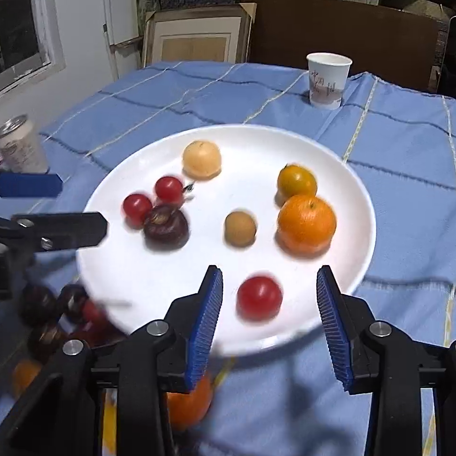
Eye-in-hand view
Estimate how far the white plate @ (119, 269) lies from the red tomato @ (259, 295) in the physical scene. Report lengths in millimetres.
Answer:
121 mm
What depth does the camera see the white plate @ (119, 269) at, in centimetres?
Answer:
21.4 cm
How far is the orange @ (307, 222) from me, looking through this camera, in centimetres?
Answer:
21.8 cm
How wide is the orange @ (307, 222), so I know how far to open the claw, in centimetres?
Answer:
4.6 cm
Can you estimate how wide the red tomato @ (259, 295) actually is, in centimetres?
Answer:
3.0 cm
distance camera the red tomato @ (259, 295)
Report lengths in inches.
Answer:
7.2 in
